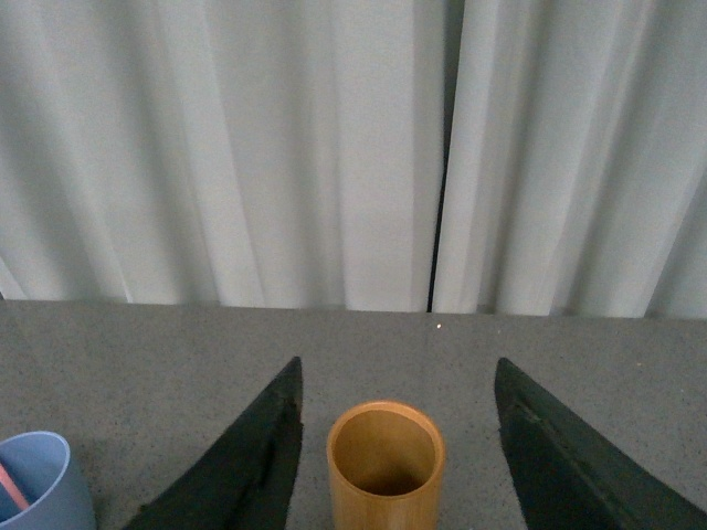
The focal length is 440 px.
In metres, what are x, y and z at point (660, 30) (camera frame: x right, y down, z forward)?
(0.325, -0.256, 0.463)

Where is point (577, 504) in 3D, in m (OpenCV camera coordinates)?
(0.035, 0.037, 0.069)

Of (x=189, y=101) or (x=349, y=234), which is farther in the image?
(x=349, y=234)

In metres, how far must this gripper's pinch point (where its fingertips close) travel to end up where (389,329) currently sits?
0.521

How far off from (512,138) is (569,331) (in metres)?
0.278

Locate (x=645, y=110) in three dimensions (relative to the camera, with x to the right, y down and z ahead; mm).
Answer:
(340, -187, 508)

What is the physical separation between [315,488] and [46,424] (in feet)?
1.032

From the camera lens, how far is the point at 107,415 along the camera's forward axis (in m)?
0.492

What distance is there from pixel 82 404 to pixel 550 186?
618 millimetres

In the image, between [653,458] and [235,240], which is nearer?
[653,458]

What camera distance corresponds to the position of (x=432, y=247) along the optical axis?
61.3 cm

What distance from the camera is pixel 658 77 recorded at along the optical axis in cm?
48.5

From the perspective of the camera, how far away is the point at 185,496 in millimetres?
61

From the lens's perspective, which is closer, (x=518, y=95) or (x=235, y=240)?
(x=518, y=95)

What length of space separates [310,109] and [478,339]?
37.0 cm

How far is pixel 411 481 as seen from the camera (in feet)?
1.126

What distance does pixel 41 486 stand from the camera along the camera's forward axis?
355 millimetres

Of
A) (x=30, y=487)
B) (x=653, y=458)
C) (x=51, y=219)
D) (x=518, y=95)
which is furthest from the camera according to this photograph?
(x=51, y=219)

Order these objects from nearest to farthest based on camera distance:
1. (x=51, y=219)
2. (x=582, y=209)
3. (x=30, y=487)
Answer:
(x=30, y=487)
(x=582, y=209)
(x=51, y=219)

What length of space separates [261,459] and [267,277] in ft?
1.901

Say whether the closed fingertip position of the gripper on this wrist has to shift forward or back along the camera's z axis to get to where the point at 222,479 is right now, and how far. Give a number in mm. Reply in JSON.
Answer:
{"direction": "back", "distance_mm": 36}

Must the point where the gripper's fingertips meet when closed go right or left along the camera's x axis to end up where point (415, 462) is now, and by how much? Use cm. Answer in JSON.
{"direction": "right", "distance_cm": 3.9}

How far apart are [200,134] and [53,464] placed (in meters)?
0.373

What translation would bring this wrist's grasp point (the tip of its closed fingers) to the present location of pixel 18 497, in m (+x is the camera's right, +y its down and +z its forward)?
(-0.267, 0.152, 0.236)

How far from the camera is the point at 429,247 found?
608 mm

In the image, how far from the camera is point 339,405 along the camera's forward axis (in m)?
0.497

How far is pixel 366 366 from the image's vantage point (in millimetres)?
555
